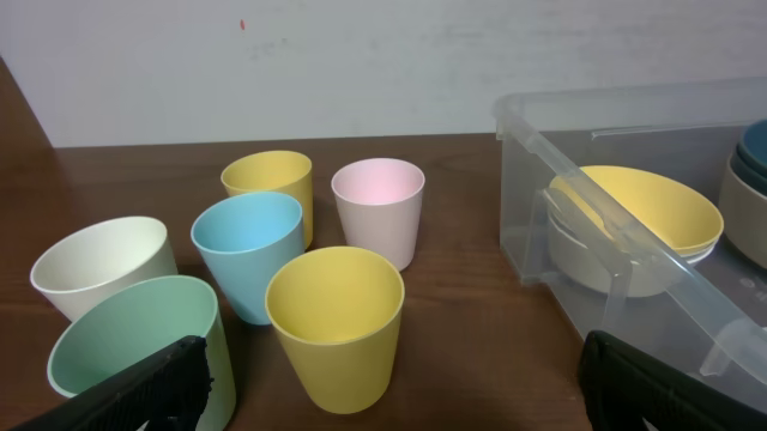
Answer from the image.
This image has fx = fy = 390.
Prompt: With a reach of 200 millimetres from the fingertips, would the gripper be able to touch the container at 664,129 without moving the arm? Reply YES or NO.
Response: NO

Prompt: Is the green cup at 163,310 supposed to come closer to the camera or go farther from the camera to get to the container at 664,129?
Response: Farther

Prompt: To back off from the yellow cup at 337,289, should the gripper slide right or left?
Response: Right

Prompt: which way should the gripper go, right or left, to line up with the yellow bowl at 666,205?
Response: Right

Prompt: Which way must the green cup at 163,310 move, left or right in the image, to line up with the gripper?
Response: Right

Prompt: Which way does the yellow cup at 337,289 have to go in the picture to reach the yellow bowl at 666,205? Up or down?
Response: Up

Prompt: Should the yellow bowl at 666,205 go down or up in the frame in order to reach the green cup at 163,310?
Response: Down

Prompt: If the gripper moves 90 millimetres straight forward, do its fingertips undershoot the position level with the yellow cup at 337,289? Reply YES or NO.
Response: YES

